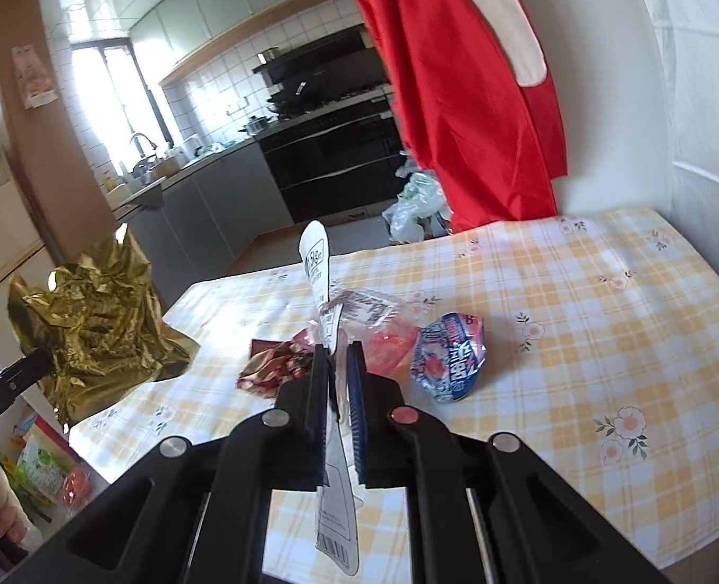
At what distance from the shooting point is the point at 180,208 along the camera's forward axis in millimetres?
1646

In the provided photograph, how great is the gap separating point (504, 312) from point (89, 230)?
146.9 cm

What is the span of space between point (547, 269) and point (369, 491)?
0.400 meters

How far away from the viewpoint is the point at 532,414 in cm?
28.7

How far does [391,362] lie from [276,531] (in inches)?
9.12

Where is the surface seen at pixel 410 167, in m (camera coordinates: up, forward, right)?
(0.585, 1.460, 0.249)

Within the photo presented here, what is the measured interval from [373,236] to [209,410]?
1.582 metres

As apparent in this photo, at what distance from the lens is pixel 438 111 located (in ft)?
1.571

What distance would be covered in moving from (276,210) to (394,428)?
7.657 feet

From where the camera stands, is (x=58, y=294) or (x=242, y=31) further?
(x=242, y=31)

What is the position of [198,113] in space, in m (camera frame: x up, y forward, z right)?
(1.609, 2.375, -1.440)

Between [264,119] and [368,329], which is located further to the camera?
[264,119]

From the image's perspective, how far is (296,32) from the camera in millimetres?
1868

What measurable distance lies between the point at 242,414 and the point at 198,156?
7.814 ft

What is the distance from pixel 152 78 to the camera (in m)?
1.906

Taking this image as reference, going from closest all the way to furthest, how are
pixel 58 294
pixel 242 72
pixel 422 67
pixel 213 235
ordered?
pixel 58 294
pixel 422 67
pixel 213 235
pixel 242 72

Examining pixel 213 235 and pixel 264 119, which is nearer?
pixel 213 235

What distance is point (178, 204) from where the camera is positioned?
1631mm

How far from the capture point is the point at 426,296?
0.504 m

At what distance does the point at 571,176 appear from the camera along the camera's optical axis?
1.619 feet

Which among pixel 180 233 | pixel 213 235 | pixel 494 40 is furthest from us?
pixel 213 235

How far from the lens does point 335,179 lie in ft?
6.711

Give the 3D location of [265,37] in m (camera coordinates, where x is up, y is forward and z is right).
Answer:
(1.985, 1.912, -0.705)
